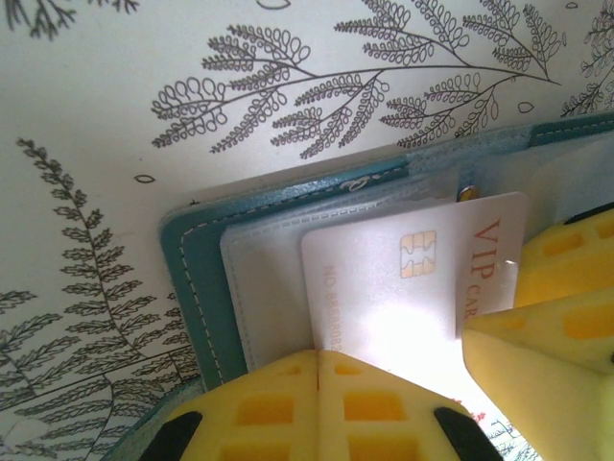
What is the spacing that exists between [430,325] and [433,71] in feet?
0.204

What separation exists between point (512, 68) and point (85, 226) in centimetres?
10.7

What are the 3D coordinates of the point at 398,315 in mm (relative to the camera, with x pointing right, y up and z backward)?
(22, -21, -92)

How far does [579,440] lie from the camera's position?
0.214ft

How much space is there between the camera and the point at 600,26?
0.350 feet

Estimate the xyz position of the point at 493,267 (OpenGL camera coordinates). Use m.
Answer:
(0.047, -0.009, -0.095)

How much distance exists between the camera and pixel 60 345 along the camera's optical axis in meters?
0.072

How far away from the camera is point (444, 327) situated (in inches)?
3.82

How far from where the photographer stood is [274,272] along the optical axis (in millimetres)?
81

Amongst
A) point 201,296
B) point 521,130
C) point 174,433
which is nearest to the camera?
point 174,433

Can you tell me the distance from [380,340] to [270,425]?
4.2 centimetres

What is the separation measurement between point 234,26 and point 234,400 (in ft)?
0.220

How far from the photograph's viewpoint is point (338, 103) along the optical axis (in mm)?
79

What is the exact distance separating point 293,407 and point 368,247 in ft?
0.119

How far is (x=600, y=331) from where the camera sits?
69 millimetres

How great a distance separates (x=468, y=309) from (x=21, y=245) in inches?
3.90

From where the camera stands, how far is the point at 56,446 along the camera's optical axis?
0.079m

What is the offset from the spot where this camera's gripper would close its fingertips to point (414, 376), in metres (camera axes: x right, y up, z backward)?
(0.027, -0.006, -0.008)

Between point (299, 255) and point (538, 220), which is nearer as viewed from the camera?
point (299, 255)

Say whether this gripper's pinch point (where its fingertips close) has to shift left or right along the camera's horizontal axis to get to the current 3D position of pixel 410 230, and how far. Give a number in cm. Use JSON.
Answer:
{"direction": "right", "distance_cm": 2.1}

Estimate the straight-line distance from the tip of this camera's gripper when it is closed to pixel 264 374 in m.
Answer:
0.021

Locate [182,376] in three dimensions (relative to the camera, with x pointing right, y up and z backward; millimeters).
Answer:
(-30, -34, -87)

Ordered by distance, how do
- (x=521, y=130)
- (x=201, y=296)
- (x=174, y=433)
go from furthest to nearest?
(x=521, y=130), (x=201, y=296), (x=174, y=433)

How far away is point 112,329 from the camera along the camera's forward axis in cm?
7.5

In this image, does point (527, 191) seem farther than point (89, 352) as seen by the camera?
Yes

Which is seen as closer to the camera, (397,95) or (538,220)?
(397,95)
